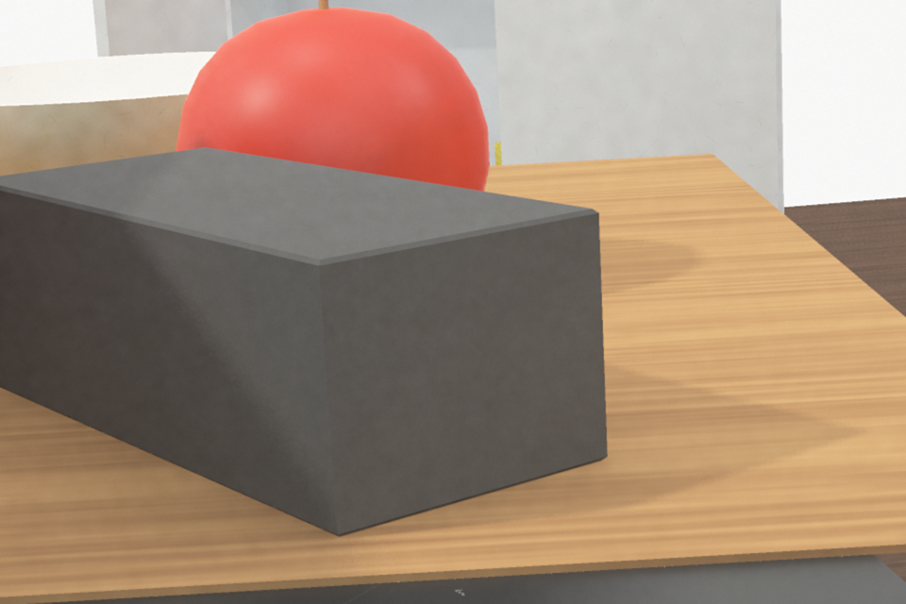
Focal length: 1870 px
Q1. Any idea how far pixel (48, 227) is from pixel (0, 162)? I need it in cm.
A1. 22.4 centimeters

Q2. Along the viewing direction, how far away is the box at pixel (308, 327)? I need it in cm.
A2. 30.3 centimeters

Q3. Now determine: pixel (0, 162) or pixel (403, 324), which is farther from the camera?
A3. pixel (0, 162)

